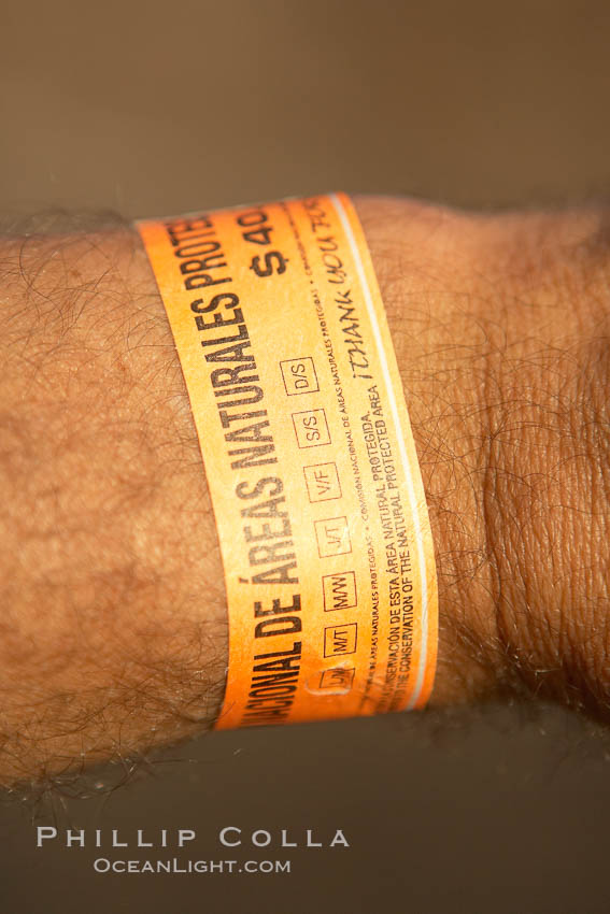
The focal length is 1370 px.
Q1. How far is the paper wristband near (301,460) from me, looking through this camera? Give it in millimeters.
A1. approx. 161 millimeters

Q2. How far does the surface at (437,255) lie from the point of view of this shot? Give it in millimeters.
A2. approx. 181 millimeters

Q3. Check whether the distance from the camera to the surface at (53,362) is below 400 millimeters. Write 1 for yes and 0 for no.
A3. 1

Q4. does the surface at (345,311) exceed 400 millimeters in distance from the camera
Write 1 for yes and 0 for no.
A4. 0

